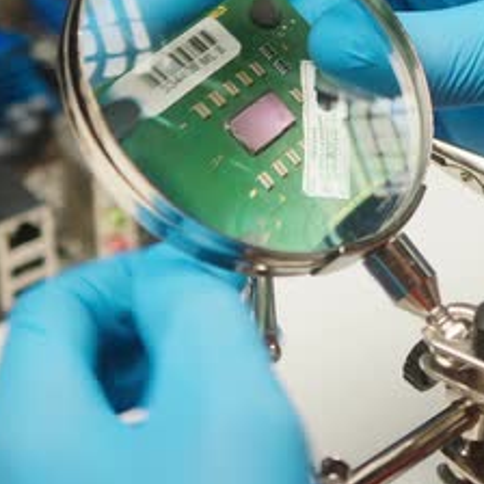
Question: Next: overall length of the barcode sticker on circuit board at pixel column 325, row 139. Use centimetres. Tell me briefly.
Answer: Maybe 2.6 cm.

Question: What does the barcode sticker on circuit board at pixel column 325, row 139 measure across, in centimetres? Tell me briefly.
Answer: Close to 0.8 cm.

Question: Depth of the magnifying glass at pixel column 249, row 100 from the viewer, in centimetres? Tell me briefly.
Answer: Estimated at 37.7 cm.

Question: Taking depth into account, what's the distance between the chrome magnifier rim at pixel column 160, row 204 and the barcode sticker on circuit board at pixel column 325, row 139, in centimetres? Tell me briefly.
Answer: Estimated: 4.5 cm.

